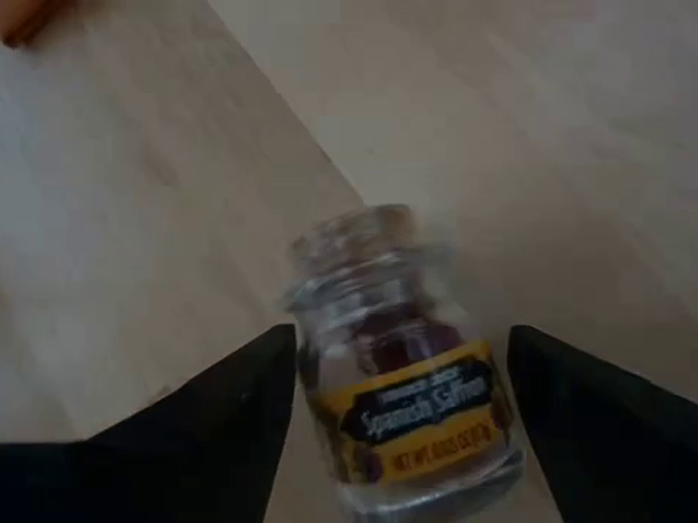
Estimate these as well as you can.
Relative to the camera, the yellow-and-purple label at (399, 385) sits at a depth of 0.082 metres.
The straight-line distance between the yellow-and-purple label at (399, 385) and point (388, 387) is 0.002 metres.
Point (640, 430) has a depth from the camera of 0.064 metres.
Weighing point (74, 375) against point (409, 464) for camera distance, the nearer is point (409, 464).
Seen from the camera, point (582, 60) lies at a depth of 0.105 metres.
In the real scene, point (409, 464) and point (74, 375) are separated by 0.132 metres, point to point.
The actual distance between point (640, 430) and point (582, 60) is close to 0.082 metres.
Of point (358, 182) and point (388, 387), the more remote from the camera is point (358, 182).
